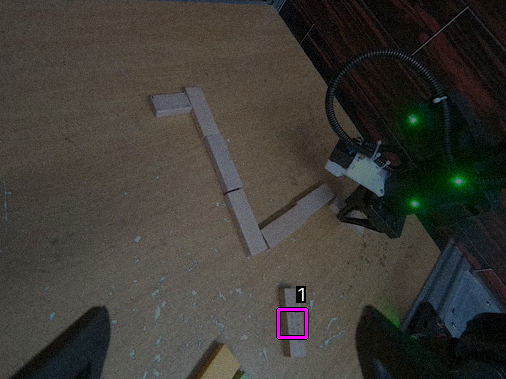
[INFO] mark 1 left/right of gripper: right
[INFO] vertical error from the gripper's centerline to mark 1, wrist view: 22.5 cm down
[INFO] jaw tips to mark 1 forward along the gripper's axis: 15.4 cm
